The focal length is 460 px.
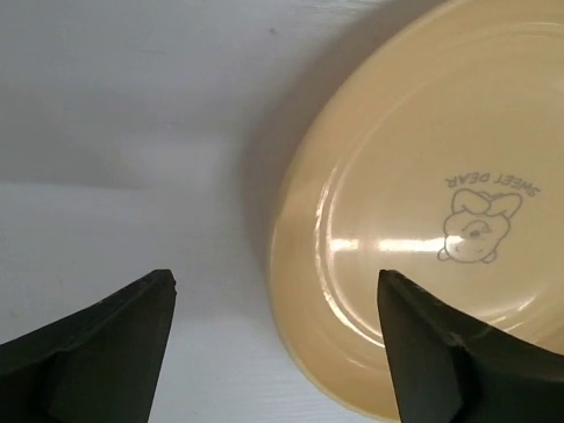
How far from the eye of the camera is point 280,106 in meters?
0.164

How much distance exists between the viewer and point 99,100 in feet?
0.506

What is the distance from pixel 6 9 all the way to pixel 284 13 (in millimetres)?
84

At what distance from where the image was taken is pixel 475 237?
198 millimetres

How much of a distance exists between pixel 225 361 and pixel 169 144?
10.8 cm

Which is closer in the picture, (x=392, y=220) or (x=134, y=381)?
(x=134, y=381)

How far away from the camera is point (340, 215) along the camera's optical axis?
18.1 centimetres

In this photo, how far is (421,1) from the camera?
0.510 ft

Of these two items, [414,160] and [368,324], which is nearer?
[414,160]

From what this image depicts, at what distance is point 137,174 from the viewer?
0.168 metres

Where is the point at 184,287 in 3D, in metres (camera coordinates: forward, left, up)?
(0.192, 0.041, -0.032)

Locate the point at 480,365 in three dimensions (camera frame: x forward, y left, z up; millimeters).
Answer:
(69, -31, -24)

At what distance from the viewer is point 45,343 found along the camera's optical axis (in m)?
0.086

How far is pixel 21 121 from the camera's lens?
15.4 centimetres

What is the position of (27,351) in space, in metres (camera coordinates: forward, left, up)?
(0.081, 0.046, -0.025)

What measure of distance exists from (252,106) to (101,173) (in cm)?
6.0

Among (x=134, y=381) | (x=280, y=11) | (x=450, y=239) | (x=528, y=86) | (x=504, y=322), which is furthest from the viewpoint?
(x=504, y=322)

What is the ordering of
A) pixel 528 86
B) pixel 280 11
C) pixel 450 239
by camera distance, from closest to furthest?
pixel 280 11, pixel 528 86, pixel 450 239

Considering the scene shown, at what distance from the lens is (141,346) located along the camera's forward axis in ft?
0.387

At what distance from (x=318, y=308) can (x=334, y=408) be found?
88 millimetres

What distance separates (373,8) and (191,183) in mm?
88

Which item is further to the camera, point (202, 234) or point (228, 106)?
point (202, 234)

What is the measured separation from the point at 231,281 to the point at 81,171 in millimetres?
74
